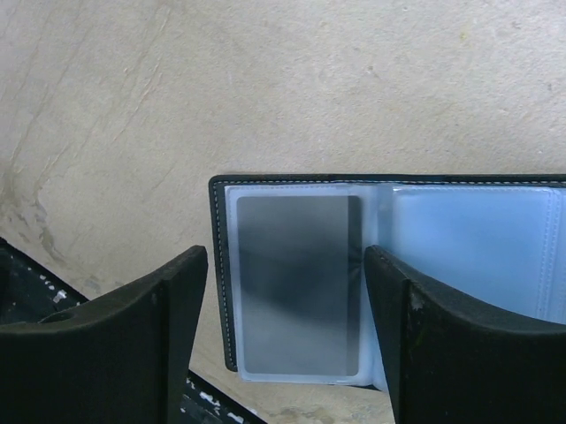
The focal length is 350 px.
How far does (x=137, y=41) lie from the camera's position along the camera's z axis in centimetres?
16.2

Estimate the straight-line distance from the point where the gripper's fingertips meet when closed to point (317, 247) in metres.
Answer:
0.014

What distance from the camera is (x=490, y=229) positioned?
0.130m

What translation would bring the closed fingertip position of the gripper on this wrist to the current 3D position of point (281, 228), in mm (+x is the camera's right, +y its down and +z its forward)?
(-2, -11, 4)

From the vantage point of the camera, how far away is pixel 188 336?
0.125 metres

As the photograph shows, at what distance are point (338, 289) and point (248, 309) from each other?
0.045 m

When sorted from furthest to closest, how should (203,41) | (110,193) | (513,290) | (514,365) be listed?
(110,193), (203,41), (513,290), (514,365)

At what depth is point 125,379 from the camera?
78mm

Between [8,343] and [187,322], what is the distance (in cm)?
8.0

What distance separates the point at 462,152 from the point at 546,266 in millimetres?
52

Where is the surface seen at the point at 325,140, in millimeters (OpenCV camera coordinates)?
(16, -32, 148)

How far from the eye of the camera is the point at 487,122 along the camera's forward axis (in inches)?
5.08

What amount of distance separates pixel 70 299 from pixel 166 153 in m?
0.120

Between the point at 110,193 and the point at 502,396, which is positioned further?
the point at 110,193

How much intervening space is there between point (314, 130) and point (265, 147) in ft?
0.077

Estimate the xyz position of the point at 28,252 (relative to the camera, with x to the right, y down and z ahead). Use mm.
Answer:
(-166, 23, 218)

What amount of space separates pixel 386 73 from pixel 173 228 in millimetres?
125

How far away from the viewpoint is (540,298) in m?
0.129

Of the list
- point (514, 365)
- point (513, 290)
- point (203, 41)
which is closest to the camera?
point (514, 365)

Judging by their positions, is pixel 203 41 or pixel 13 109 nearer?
pixel 203 41

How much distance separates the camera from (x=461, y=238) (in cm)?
13.4

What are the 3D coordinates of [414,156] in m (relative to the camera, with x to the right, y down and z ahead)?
(0.050, -0.024, 0.139)

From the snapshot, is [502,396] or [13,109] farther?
[13,109]

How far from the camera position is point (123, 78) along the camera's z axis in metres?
0.169

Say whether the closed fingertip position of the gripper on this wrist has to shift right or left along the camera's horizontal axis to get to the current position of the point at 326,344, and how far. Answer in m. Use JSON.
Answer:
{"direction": "right", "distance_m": 0.019}

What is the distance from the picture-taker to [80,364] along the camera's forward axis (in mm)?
61

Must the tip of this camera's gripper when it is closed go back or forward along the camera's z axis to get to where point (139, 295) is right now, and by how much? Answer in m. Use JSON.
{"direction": "back", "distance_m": 0.059}
